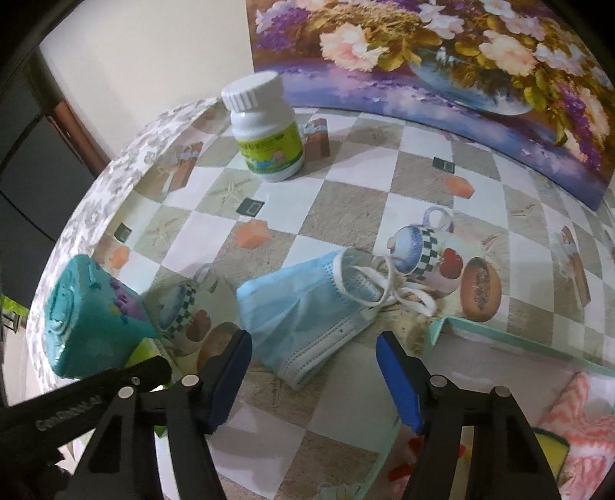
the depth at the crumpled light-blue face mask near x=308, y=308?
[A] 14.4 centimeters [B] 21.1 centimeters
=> A
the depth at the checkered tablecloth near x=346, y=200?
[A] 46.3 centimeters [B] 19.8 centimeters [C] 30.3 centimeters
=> B
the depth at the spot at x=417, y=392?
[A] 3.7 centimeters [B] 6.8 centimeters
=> B
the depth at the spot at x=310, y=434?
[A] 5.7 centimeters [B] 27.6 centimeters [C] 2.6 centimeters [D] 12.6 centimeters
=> D
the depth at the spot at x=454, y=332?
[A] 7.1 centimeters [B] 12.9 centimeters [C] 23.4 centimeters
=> B
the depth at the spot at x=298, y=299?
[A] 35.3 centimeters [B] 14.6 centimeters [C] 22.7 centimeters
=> B
